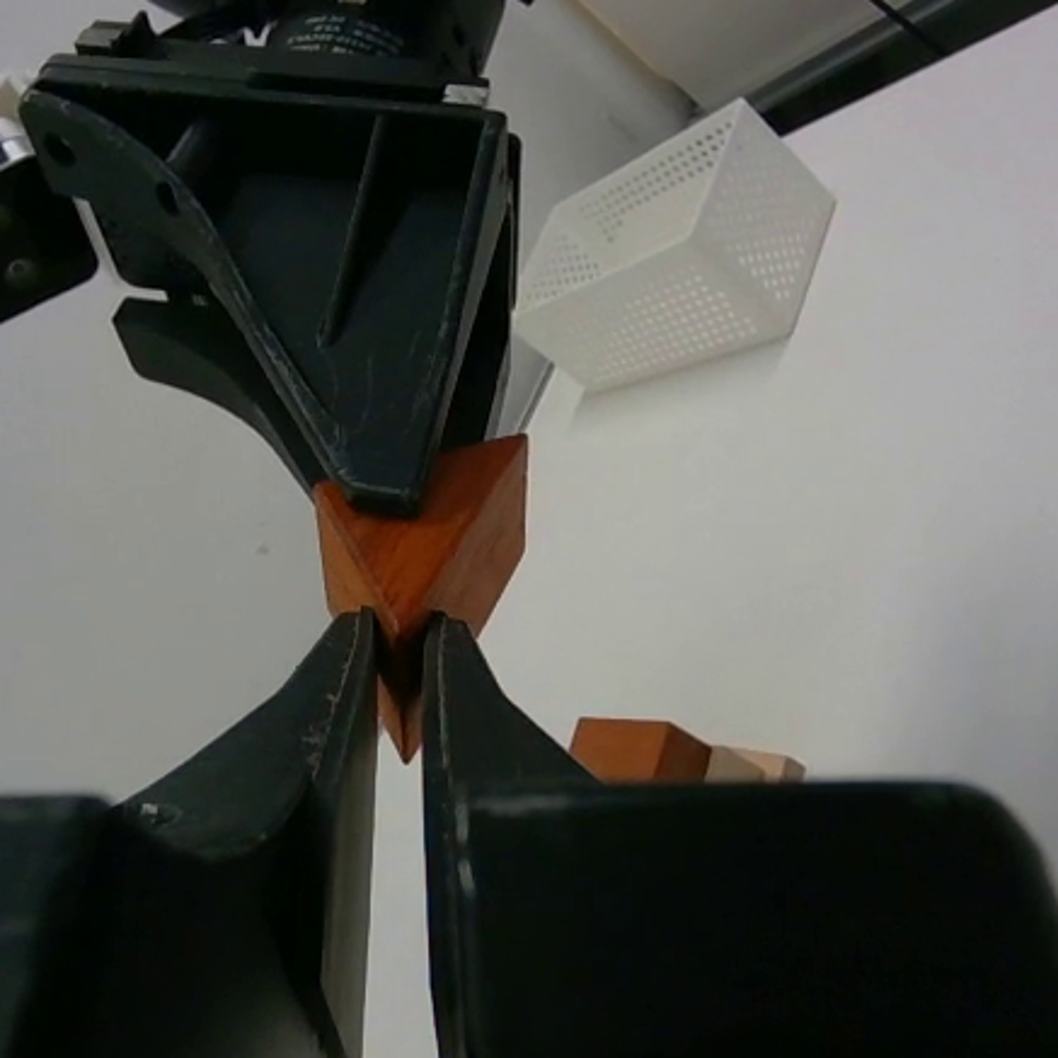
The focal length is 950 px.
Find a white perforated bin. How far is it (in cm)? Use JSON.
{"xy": [676, 262], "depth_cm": 58.3}
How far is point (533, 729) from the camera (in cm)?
9.8
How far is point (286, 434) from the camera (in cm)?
20.8
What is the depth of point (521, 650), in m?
0.658
